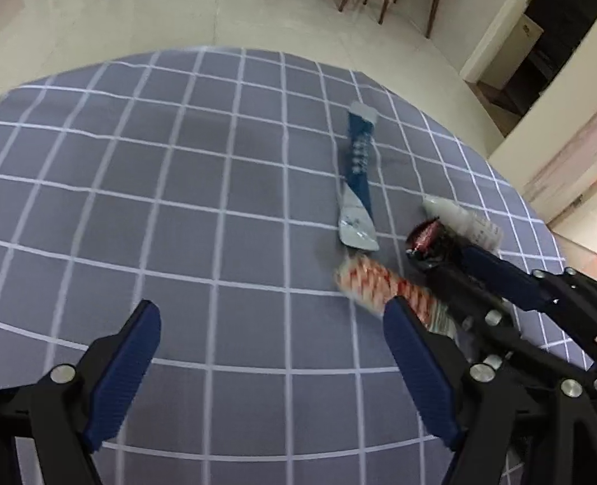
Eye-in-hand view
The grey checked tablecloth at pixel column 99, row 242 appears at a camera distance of 13.0 cm.
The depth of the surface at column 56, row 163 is 13.8 cm.
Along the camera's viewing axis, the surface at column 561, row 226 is 154.7 cm out.
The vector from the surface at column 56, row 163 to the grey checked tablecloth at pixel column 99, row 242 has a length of 5.4 cm.
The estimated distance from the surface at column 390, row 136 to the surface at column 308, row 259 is 12.8 cm.
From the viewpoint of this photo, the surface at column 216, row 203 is 16.1 cm away.
